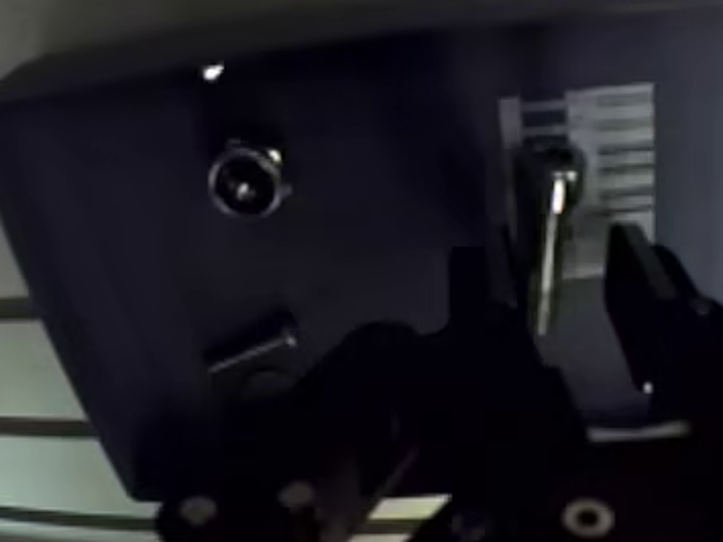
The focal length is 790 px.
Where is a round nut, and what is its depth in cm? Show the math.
Location: (249, 178)
Endpoints: (208, 181), (286, 181)
Size in pixels = 286 - 208 = 78 px
True size: about 1.8 cm
Distance from the camera = focal length * true size / size in pixels = 790 * 1.8 / 78 = 18.2 cm
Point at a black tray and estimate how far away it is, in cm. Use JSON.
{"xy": [74, 259], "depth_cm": 18.5}
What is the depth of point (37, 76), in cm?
16.3
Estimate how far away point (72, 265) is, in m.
0.184
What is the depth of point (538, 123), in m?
0.177
